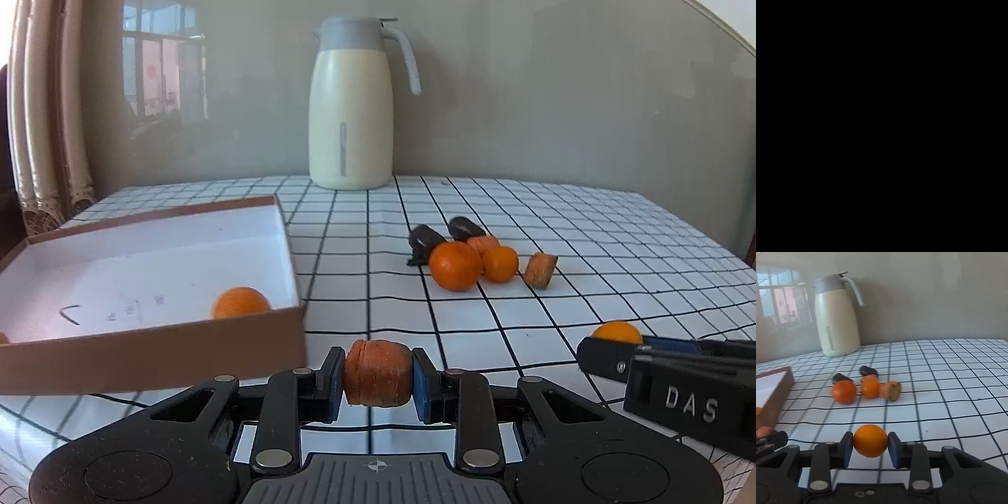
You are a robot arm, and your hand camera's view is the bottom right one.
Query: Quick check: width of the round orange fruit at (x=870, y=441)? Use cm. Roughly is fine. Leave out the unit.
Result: 3
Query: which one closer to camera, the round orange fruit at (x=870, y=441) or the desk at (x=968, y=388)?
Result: round orange fruit
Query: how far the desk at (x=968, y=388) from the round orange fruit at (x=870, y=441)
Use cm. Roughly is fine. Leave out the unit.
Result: 24
